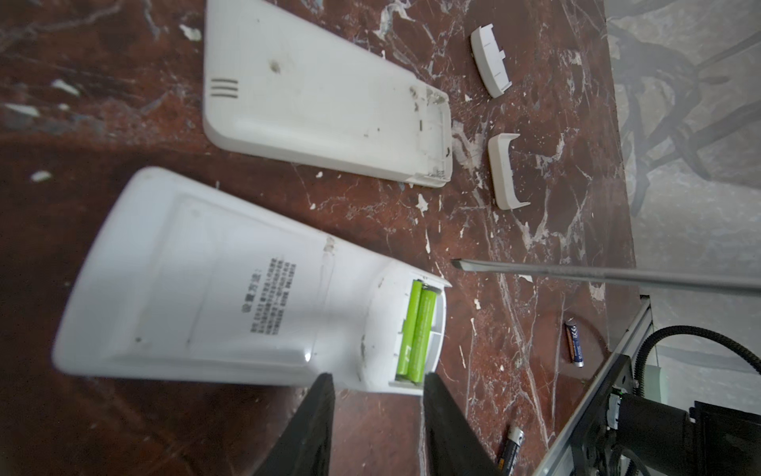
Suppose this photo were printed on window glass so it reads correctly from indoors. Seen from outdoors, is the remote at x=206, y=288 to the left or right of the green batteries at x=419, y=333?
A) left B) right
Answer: B) right
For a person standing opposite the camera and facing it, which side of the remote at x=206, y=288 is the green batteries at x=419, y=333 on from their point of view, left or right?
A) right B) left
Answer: B) left
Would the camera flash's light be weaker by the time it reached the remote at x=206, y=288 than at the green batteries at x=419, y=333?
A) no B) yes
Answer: A) no
